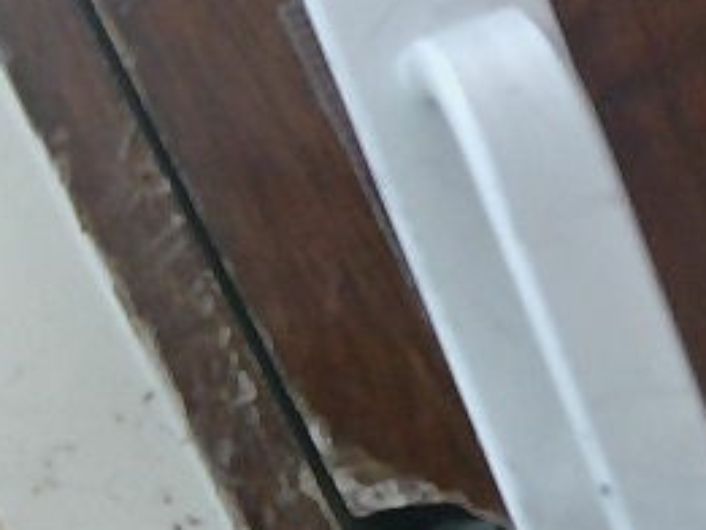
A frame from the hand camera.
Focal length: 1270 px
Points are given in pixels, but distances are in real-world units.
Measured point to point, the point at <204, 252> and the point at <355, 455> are 1.3in apart.
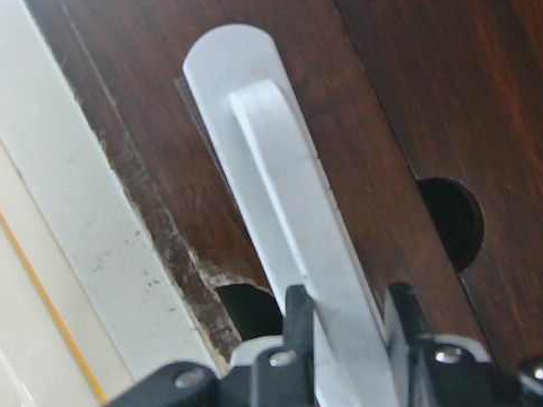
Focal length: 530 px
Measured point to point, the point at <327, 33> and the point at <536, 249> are 4.5in apart.
